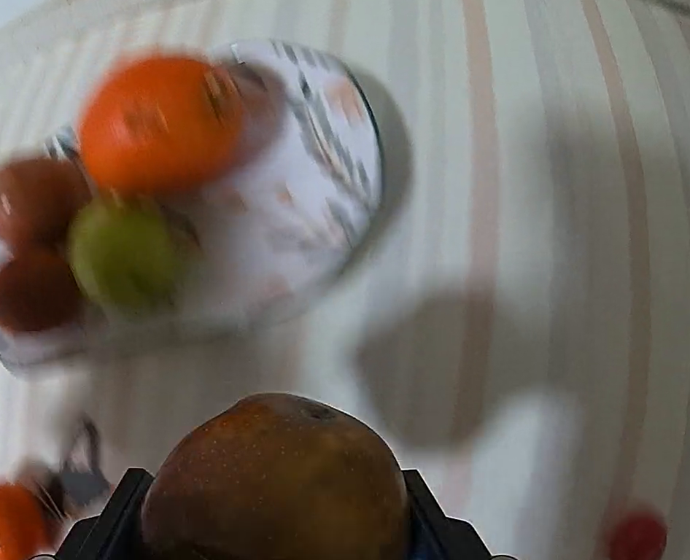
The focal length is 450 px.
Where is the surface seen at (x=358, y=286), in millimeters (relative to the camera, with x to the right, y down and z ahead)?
(6, 3, 215)

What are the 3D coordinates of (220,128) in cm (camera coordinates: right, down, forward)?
(-5.3, -7.1, 19.3)

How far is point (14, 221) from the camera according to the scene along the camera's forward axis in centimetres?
20.2

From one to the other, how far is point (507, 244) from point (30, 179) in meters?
0.25

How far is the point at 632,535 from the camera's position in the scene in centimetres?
15.4

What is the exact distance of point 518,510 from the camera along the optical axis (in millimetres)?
175

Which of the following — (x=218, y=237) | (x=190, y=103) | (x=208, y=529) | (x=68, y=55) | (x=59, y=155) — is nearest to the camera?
(x=208, y=529)

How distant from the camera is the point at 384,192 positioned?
0.22 m

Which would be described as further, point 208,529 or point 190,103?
point 190,103

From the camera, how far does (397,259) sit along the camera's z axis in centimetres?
21.4

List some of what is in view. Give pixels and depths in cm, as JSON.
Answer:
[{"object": "red tomato", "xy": [635, 539], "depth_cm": 15.2}, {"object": "dark red apple", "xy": [274, 534], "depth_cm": 6.8}]

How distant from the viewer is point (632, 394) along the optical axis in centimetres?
17.6

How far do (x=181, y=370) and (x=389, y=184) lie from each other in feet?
0.47

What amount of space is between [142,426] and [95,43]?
1.068 ft

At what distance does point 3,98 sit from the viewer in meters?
0.34

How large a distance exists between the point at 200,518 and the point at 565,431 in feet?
0.56

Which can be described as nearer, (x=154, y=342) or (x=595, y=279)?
(x=595, y=279)

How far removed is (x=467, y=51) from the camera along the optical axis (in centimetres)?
23.4
